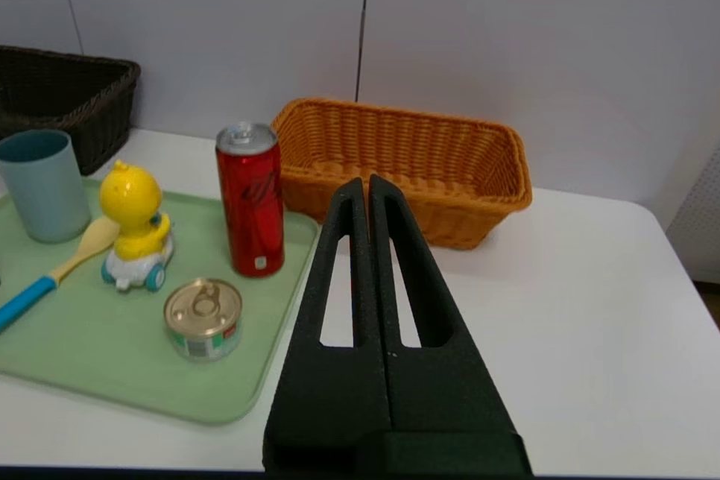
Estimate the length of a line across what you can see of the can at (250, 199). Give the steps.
Physical span ≈ 5.1 cm
Opposite edges: (223, 202), (281, 196)
Span in pixels = sqrt((281 - 223)^2 + (202 - 196)^2) = 58 px
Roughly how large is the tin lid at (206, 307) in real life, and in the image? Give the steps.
Physical span ≈ 6.3 cm
Opposite edges: (165, 307), (241, 307)
Span in pixels = 241 - 165 = 76 px
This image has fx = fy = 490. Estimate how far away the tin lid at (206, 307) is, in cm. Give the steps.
Depth = focal length * physical span / span in pixels = 490 * 6.3 / 76 = 40.6 cm
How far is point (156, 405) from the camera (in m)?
0.364
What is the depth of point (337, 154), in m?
0.649
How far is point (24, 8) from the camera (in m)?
0.663
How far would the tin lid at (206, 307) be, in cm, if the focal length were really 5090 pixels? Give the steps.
Depth = focal length * physical span / span in pixels = 5090 * 6.3 / 76 = 421.9 cm
